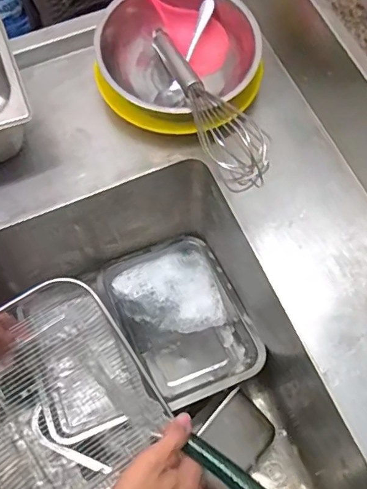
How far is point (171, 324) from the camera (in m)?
0.713
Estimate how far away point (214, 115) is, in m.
0.547
